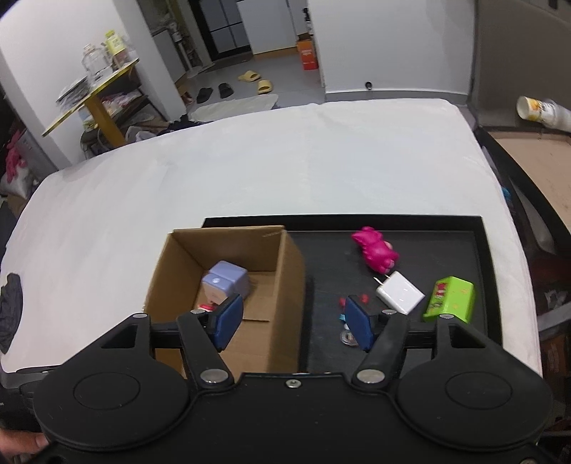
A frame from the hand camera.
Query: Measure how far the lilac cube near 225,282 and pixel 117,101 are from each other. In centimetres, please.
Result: 174.7 centimeters
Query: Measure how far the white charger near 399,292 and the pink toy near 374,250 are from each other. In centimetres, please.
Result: 5.9 centimeters
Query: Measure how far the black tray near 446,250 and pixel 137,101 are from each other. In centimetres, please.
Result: 182.0 centimeters
